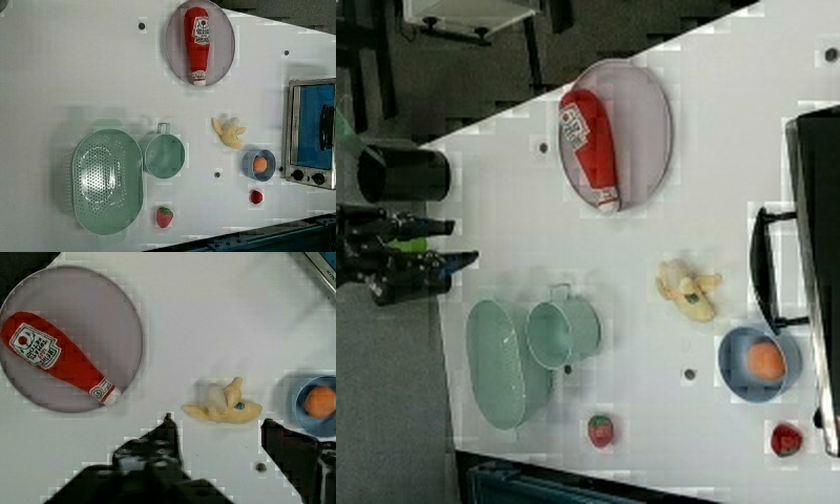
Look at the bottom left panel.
The distance from the camera to the banana @ 221,406 is 56.2 cm.
Point 81,385 and the banana @ 221,406 are 24.0 cm apart.
Point 213,299 sits 57.8 cm from the camera.
Point 191,328 sits 57.7 cm from the camera.
